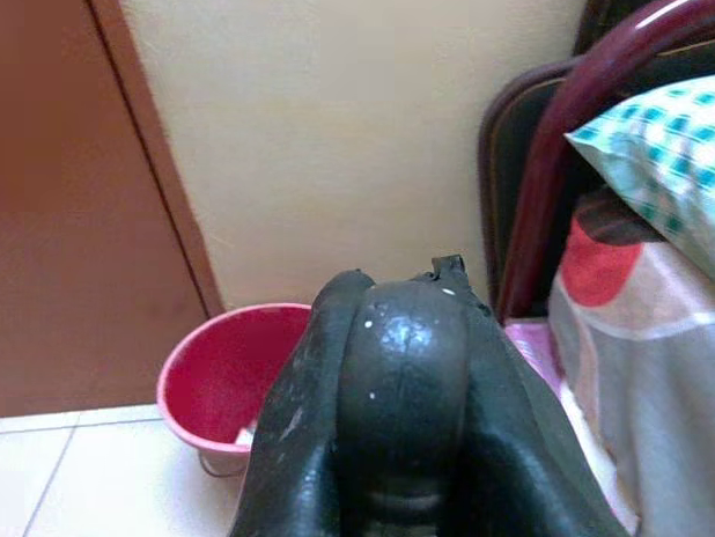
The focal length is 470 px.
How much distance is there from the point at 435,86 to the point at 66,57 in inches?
18.39

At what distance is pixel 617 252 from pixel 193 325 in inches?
28.04

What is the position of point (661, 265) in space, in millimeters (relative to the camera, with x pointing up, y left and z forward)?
(2, -256, 393)

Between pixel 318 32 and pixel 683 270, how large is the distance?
47.1 cm

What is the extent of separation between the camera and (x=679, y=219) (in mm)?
349

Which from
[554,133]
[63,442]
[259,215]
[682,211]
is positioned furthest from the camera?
[63,442]

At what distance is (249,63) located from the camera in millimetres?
594

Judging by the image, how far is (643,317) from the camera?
405 mm

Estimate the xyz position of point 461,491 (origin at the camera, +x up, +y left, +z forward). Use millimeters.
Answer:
(-29, -14, 62)

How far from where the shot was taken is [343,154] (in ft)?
2.241

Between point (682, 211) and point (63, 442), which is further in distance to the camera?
point (63, 442)

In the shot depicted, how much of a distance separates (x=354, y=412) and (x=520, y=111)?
0.550 meters

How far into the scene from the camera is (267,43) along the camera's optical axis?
1.903 ft

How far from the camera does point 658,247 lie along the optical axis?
0.397 meters

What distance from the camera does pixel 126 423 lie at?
1.064 metres

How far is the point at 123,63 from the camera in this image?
0.582 metres

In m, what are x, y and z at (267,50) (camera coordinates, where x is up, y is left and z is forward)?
(0.275, 0.113, 0.585)

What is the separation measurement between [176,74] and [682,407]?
0.647 meters

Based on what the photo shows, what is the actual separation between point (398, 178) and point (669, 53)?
366mm

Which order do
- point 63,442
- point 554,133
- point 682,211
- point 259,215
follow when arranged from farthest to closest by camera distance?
point 63,442, point 259,215, point 554,133, point 682,211

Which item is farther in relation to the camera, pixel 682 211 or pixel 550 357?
pixel 550 357

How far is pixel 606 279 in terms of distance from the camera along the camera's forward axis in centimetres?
45.3

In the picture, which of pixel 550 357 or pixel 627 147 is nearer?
pixel 627 147
